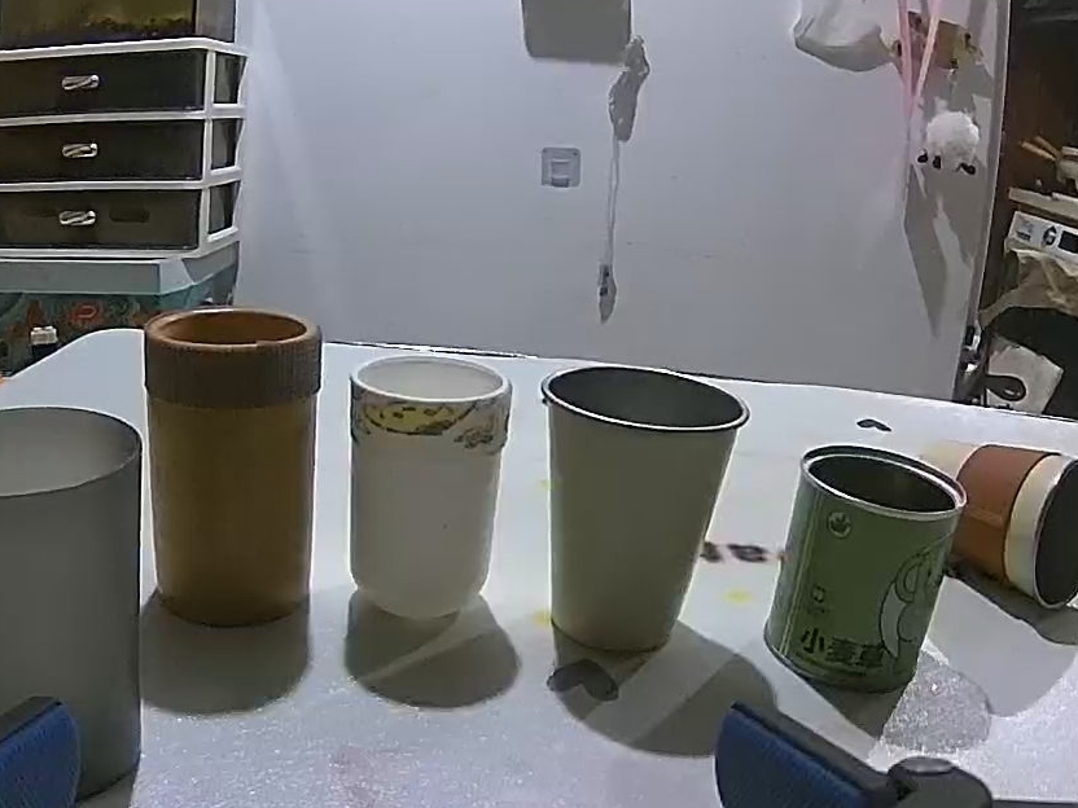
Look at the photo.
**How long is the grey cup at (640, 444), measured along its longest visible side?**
4.6 in

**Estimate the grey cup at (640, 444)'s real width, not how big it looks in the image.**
2.6 in

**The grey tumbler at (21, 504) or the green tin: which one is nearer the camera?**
the grey tumbler

